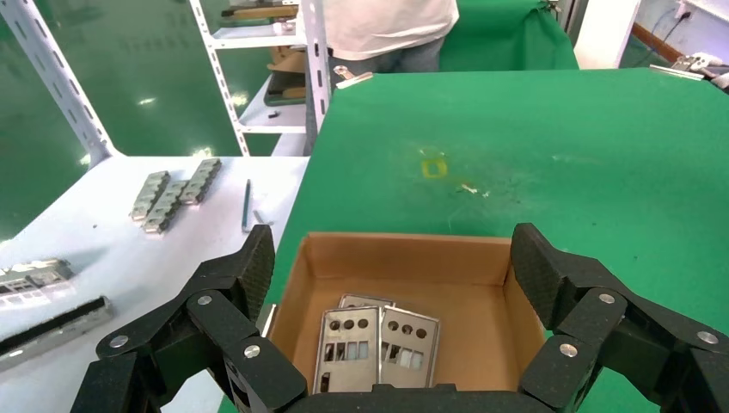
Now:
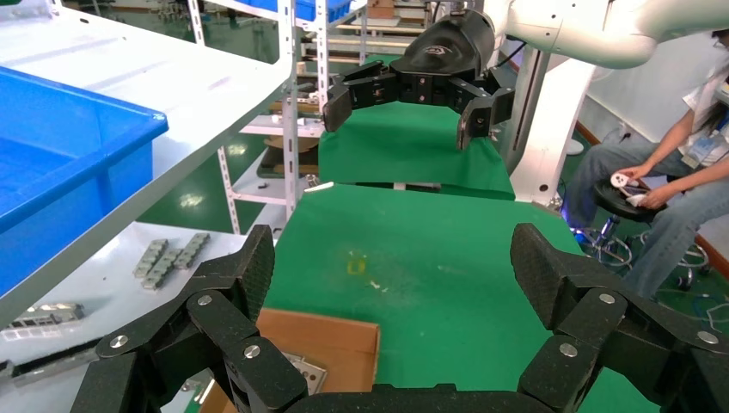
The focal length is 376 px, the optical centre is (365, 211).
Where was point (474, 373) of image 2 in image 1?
[675, 301]
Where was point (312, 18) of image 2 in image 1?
out of view
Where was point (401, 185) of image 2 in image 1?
hidden
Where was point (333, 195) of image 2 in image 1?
[375, 87]
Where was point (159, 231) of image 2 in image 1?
[156, 163]
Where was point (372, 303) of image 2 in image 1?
[475, 213]
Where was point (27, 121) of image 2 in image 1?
out of view
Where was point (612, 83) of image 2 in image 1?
out of view
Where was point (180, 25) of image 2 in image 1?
out of view
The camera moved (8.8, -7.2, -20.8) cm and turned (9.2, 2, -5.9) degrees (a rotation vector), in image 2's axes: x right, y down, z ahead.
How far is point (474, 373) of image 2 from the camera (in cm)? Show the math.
In image 1: (675, 301)
Lens distortion: small
With the camera's turn undone = (675, 301) rotated by (-9.2, -2, 5.9) degrees = (657, 397)
Disparity in x = 657 - 474 = 183 px
Pixels from centre = 657 - 365 = 292 px
Depth = (focal length × move right - pixels from centre × move ahead) / disparity = (376 × 8.8 - 292 × (-20.8)) / 183 = (3308.8 - (-6073.6)) / 183 = 9382.4 / 183 = 51.3 cm
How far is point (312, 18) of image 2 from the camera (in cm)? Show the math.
In image 1: out of view, so can't triangulate
Depth by eye ≈ 123.8 cm
